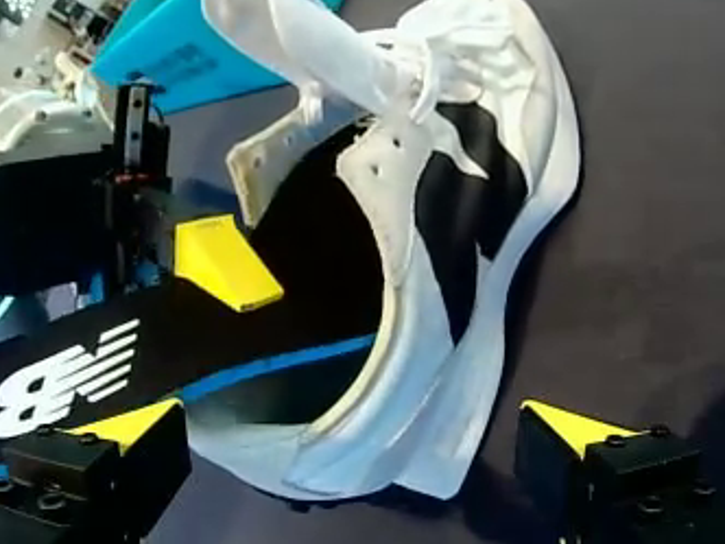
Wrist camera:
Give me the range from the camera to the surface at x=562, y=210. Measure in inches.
8.3
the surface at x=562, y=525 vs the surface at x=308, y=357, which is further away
surface at x=308, y=357
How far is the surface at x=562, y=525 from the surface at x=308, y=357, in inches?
3.5
